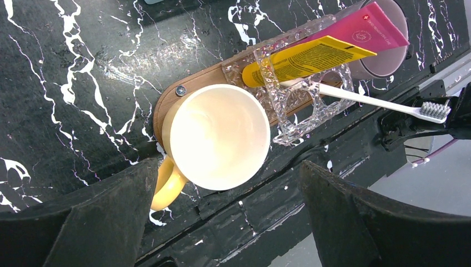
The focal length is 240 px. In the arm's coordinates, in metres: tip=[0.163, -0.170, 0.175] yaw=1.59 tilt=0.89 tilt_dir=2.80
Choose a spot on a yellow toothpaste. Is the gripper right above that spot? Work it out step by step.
Yellow toothpaste: at (312, 57)
Going straight down, the gripper lands at: (203, 153)
Offset right in the picture ~ 0.072 m
Offset up in the picture ~ 0.075 m
Picture right, in the arm's axes = (cos(yaw), sin(yaw)) = (cos(1.59), sin(1.59)) = (-0.019, 1.000)
Picture up, in the arm's axes = (-sin(yaw), cos(yaw)) = (-1.000, -0.019)
Move = offset right * picture right + offset up * picture up = 0.072 * (-0.019, 1.000) + 0.075 * (-1.000, -0.019) = (-0.076, 0.071) m
Target = tip + move = (0.163, -0.170) + (-0.076, 0.071) = (0.087, -0.099) m
Distance to move = sqrt((-0.076)**2 + 0.071**2) = 0.104 m
Lined up (within 0.02 m)? 0.104 >= 0.02, so no
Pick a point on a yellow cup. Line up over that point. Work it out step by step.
Yellow cup: at (216, 125)
Going straight down, the gripper lands at: (203, 153)
Offset right in the picture ~ 0.015 m
Offset up in the picture ~ 0.023 m
Picture right, in the arm's axes = (cos(yaw), sin(yaw)) = (cos(1.59), sin(1.59)) = (-0.019, 1.000)
Picture up, in the arm's axes = (-sin(yaw), cos(yaw)) = (-1.000, -0.019)
Move = offset right * picture right + offset up * picture up = 0.015 * (-0.019, 1.000) + 0.023 * (-1.000, -0.019) = (-0.023, 0.015) m
Target = tip + move = (0.163, -0.170) + (-0.023, 0.015) = (0.140, -0.155) m
Distance to move = sqrt((-0.023)**2 + 0.015**2) = 0.027 m
Lined up to begin with (within 0.02 m)? 0.027 >= 0.02, so no
